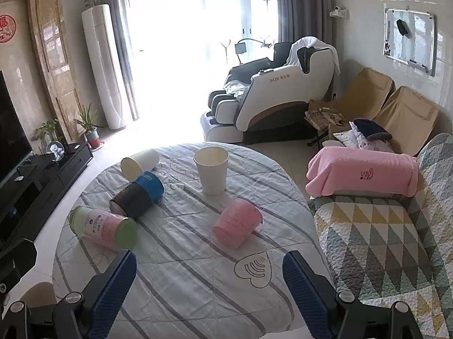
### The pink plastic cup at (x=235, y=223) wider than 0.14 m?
no

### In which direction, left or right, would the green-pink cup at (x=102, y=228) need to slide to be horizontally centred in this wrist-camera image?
right

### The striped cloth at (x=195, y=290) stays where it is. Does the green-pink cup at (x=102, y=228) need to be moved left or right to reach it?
right

